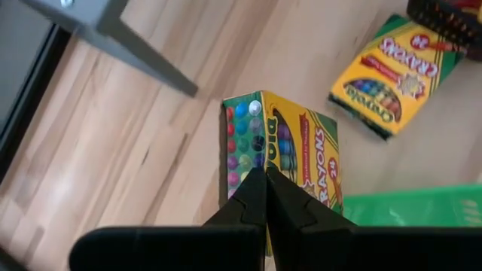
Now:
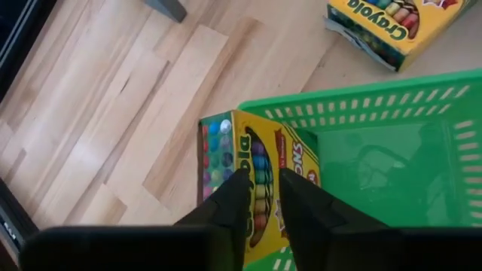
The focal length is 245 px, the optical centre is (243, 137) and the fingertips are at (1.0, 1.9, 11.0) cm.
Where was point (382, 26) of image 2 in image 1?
[375, 111]
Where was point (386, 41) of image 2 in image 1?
[380, 124]
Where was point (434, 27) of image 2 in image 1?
[412, 113]
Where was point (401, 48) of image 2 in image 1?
[391, 129]
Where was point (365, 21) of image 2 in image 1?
[361, 107]
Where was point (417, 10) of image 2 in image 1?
[398, 100]
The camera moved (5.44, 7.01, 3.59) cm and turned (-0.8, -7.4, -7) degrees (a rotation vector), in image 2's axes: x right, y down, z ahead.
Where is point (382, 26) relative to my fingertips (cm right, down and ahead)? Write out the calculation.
In image 1: (375, 111)
Lens distortion: small
With the camera's turn undone = (375, 111) rotated by (0.8, 7.4, 7) degrees = (422, 125)
Disparity in y = 125 - 26 = 99 px
Pixels from centre = 125 - 137 = -12 px
Depth = (focal length · move down - pixels from centre · move ahead) / disparity = (245 · 7.01 - (-12) · 3.59) / 99 = (1717.45 - (-43.08)) / 99 = 1760.53 / 99 = 17.8 cm
Right of the camera ≈ 10.3 cm
Down from the camera ≈ -8.2 cm
Offset = (right, down, depth) - fingertips = (10.3, -8.2, 17.8) - (1.0, 1.9, 11.0) = (9.3, -10.1, 6.8) cm
If I closed now, would that point be between the fingertips? no
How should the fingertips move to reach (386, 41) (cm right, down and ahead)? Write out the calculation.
In image 1: (380, 124)
Lens distortion: small
With the camera's turn undone = (380, 124) rotated by (0.8, 7.4, 7) degrees = (426, 140)
Disparity in y = 140 - 41 = 99 px
Pixels from centre = 140 - 137 = 3 px
Depth = (focal length · move down - pixels from centre · move ahead) / disparity = (245 · 7.01 - 3 · 3.59) / 99 = (1717.45 - 10.77) / 99 = 1706.68 / 99 = 17.2 cm
Right of the camera ≈ 10.2 cm
Down from the camera ≈ -6.9 cm
Offset = (right, down, depth) - fingertips = (10.2, -6.9, 17.2) - (1.0, 1.9, 11.0) = (9.2, -8.8, 6.2) cm
If I closed now, would that point be between the fingertips? no
